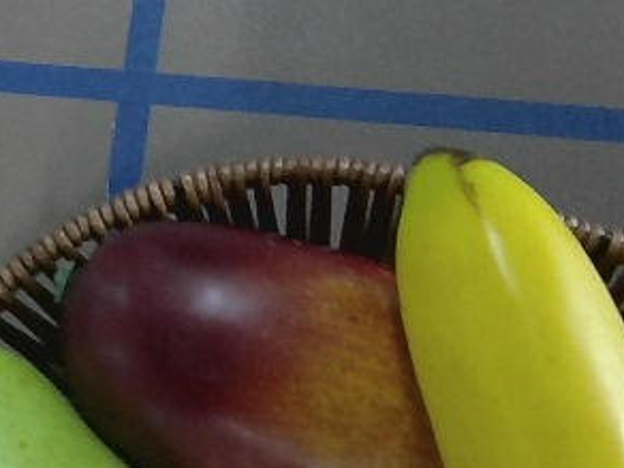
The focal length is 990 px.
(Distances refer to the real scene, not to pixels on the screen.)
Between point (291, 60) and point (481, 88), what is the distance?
0.06 m

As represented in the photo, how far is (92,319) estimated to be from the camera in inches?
8.63

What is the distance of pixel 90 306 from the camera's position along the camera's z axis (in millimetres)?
221

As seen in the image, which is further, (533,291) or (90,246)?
(90,246)

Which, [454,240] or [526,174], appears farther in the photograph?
[526,174]

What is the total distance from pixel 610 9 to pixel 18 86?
178mm

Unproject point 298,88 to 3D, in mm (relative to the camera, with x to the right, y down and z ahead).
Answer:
(-4, -43, 292)

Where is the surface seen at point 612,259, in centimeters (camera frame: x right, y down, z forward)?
(7.2, 0.6, 24.9)

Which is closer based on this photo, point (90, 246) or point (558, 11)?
point (90, 246)

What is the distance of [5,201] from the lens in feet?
0.93

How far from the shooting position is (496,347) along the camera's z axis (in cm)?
19.8

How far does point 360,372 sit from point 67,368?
0.220 feet

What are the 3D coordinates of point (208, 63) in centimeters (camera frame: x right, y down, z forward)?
(-3.1, -5.1, 29.2)

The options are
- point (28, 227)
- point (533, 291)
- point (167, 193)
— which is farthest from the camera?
point (28, 227)

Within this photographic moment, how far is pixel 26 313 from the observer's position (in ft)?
0.81

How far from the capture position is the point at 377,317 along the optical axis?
22.1 cm

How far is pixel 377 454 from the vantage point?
214 mm

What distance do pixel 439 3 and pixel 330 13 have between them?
0.107 feet

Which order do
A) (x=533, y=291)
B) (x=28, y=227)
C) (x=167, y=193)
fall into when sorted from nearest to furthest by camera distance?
(x=533, y=291)
(x=167, y=193)
(x=28, y=227)

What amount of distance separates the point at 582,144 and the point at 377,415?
120 mm

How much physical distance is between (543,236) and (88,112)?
0.15 meters

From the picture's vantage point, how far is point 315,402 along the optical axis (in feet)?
0.70

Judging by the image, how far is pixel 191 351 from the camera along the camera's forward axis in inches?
8.41
